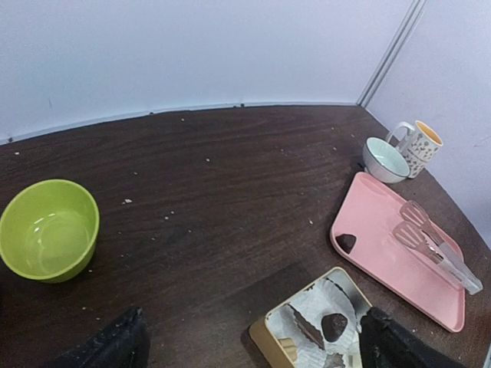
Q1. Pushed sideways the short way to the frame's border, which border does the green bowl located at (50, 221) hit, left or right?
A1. Left

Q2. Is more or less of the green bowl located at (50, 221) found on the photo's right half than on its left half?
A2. Less

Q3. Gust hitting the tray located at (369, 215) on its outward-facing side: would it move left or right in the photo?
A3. Left

